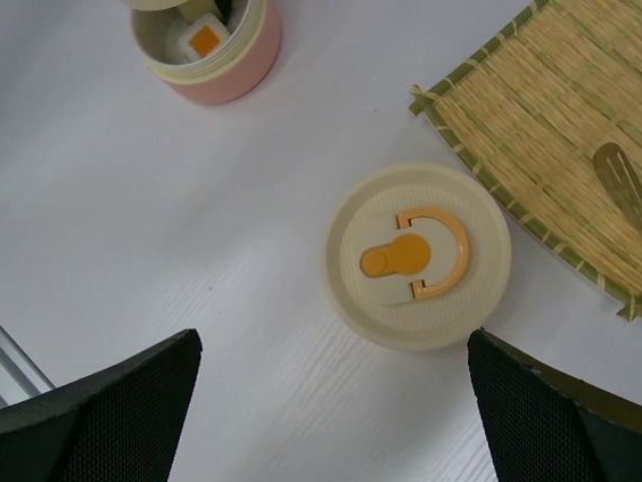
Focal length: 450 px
In which direction and by how much should the end effector translate sideways to align with the pink container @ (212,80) in metres? Leave out the unit. Count right as positive.
-0.098

Tell me how much farther the gripper must advance to line up with the pink container. (Unit: metres) Leave out the unit.
0.263

